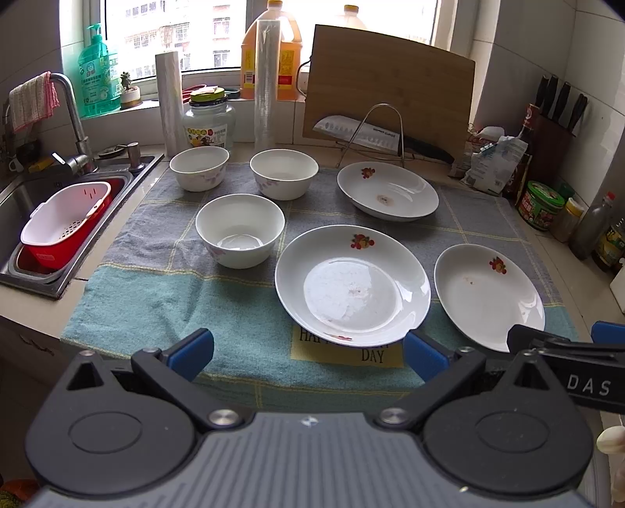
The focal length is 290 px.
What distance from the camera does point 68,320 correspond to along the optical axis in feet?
0.897

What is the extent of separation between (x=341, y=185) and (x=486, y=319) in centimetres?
31.0

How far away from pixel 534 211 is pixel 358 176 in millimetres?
405

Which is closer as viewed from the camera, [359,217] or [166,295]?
[166,295]

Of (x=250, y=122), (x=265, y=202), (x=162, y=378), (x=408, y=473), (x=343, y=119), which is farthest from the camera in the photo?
(x=250, y=122)

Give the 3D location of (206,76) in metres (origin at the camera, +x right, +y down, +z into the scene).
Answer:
(-0.270, -0.483, 0.614)

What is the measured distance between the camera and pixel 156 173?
20.54 inches

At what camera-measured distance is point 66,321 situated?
0.892 feet

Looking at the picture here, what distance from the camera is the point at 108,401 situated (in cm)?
5.4

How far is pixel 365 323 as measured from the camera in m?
0.315

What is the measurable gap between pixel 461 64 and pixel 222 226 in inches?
22.68

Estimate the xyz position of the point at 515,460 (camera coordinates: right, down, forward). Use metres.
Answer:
(0.040, 0.039, 0.036)

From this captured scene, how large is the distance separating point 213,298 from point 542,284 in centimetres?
51.7

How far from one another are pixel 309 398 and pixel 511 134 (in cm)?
75.3

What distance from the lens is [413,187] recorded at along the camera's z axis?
515mm

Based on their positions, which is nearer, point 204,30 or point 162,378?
point 162,378

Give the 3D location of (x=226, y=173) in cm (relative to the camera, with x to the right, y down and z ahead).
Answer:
(-16.1, -17.2, 53.1)

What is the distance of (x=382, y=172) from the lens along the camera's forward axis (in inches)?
21.29

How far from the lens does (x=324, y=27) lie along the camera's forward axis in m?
0.436

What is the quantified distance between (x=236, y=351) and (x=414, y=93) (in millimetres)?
559

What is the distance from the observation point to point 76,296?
300 millimetres

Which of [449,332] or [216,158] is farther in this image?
[216,158]

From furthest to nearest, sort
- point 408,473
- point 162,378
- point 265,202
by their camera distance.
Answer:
point 265,202 > point 162,378 > point 408,473
